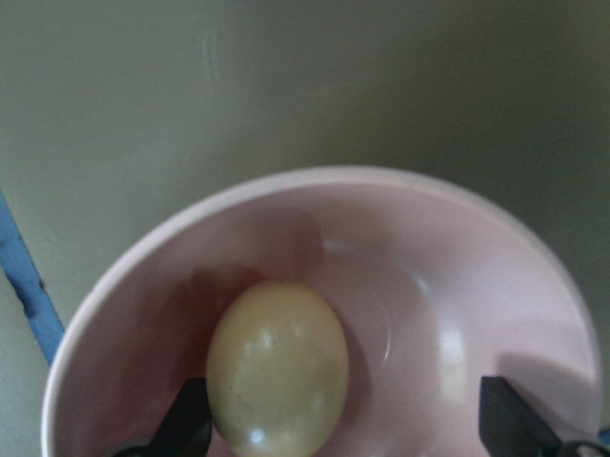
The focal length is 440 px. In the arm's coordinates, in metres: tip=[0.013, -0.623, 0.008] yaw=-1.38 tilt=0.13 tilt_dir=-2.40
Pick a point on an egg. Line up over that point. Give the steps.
Egg: pixel (276, 368)
Going straight down, the gripper lands at: (341, 388)
Offset right in the image ≈ -0.022 m
Offset up in the image ≈ 0.028 m
Image right, in the arm's axes = (cos(yaw), sin(yaw)) = (cos(-1.38), sin(-1.38)) = (0.190, -0.982)
Image up, in the arm's axes = (-sin(yaw), cos(yaw)) = (0.982, 0.190)
Move = offset right * image right + offset up * image up = -0.022 * (0.190, -0.982) + 0.028 * (0.982, 0.190) = (0.023, 0.027) m
New position = tip + move = (0.013, -0.623) + (0.023, 0.027) = (0.036, -0.596) m
Length of the move = sqrt(0.023^2 + 0.027^2) = 0.035 m
Lined up before moving (within 0.02 m)? 0.035 >= 0.02, so no
